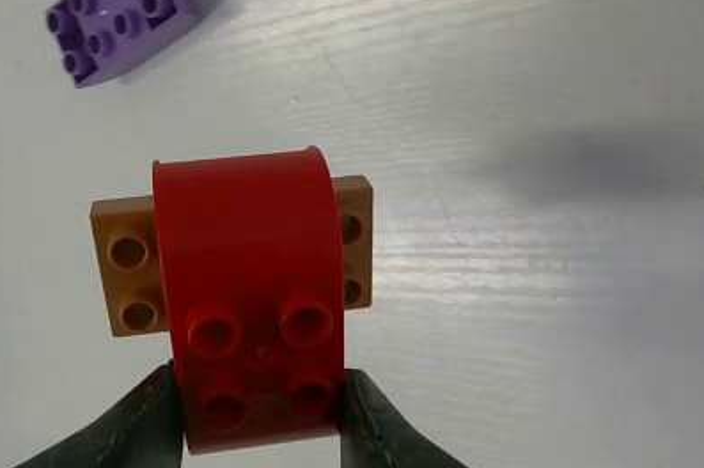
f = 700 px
For the flat purple lego seen at 123,4, what's the left/right correction for the gripper?
5cm left.
The flat purple lego seen at 123,4 — how far ahead of the fingertips along the approach axis?
15cm.
distance from fingertips to the red lego seen at 249,295?
3cm.
Does the orange lego seen at 126,261 lie left or right of the jaws?
Left.
